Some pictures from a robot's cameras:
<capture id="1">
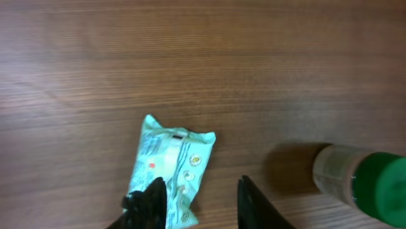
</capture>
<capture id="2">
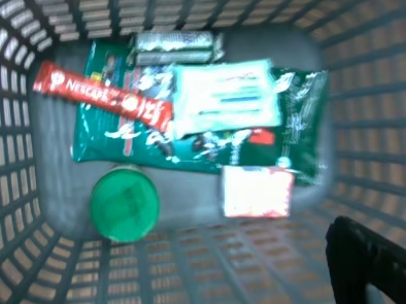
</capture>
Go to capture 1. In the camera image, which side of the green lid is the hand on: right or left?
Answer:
left
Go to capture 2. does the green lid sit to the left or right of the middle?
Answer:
left
